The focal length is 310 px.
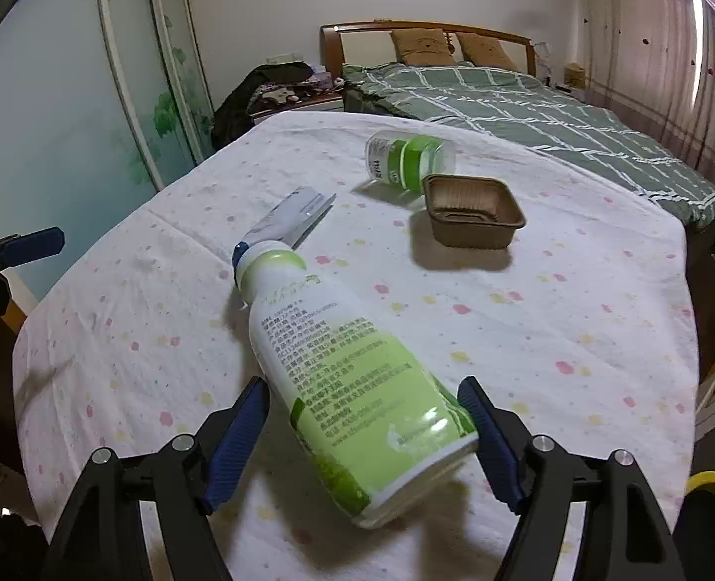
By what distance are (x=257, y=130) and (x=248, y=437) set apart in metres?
0.500

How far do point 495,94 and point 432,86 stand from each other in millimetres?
378

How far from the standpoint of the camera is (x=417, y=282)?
190 millimetres

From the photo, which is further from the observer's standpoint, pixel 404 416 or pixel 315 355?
pixel 315 355

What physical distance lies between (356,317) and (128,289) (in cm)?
23.5

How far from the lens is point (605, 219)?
0.212 m

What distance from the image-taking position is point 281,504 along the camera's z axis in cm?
10.8

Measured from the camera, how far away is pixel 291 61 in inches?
67.92

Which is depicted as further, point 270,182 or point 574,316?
point 270,182

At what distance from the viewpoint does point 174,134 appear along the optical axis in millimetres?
1132

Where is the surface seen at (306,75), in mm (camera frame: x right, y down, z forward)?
(-332, -1383, 1599)

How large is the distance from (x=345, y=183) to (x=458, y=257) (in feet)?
0.473

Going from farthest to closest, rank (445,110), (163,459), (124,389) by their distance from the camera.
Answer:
(445,110)
(124,389)
(163,459)

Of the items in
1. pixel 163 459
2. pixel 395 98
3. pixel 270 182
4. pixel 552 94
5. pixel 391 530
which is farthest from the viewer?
pixel 552 94

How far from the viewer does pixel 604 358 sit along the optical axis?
0.135m

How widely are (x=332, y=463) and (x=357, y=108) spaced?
1.878 meters

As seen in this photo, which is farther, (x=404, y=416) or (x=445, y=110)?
(x=445, y=110)

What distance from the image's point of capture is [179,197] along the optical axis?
33.0 cm

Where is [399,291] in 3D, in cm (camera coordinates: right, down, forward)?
(2.6, 0.1, 18.7)

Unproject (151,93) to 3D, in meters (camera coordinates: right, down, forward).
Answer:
(-0.868, -0.843, 0.866)

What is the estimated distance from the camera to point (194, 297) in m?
0.202

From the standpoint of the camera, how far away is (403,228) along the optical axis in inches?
9.04
